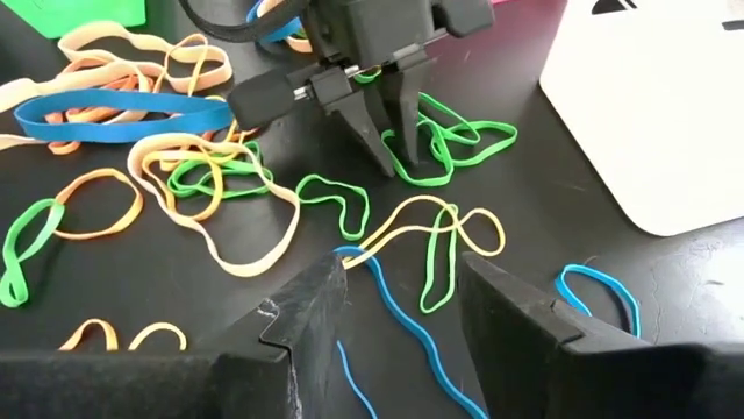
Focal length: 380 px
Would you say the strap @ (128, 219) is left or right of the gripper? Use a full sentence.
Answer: Relative to the end effector, the strap @ (128, 219) falls on the left.
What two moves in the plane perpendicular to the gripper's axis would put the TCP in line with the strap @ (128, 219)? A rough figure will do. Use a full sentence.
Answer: To line the gripper up with the strap @ (128, 219) in its own frame, it should move 7 inches left and 2 inches down.
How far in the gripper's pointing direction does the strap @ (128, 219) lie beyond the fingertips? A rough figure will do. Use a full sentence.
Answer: In the gripper's forward direction, the gap from the tips to the strap @ (128, 219) measures 6 inches.
